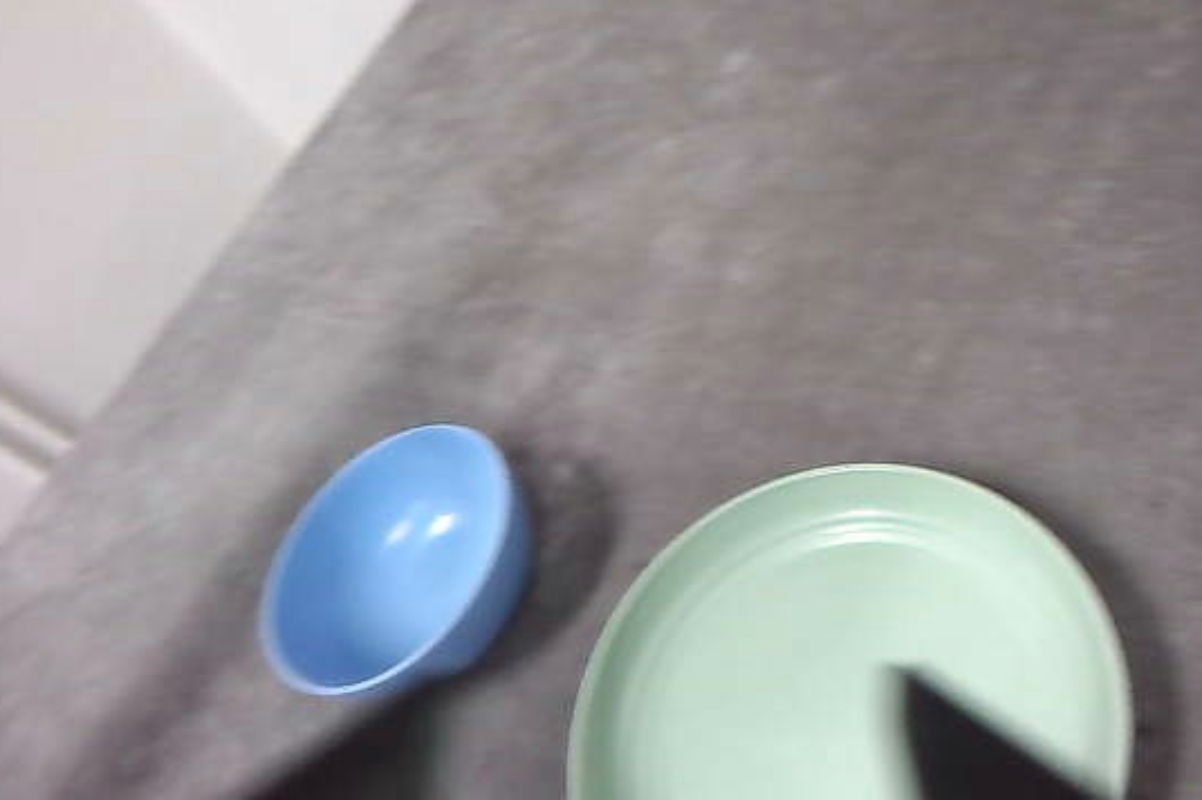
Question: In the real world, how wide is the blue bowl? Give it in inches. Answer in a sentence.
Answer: For the blue bowl, the width is 5.3 inches.

